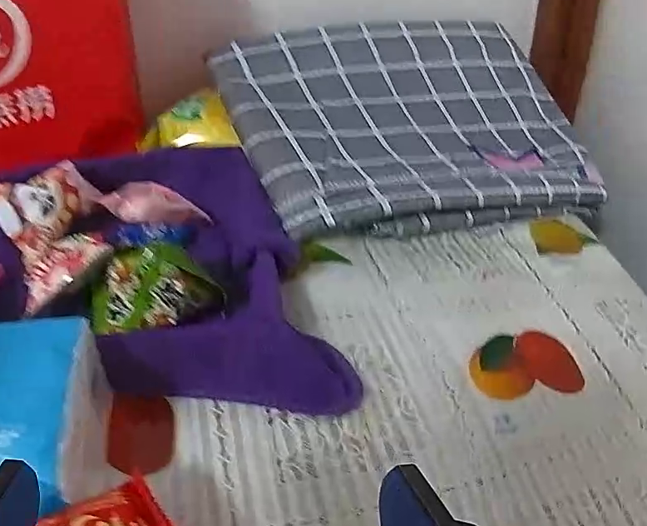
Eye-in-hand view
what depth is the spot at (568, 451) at around 24.3 cm
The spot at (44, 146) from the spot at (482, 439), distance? around 38.3 cm
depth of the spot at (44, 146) around 37.1 cm
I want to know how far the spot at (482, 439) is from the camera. around 24.6 cm
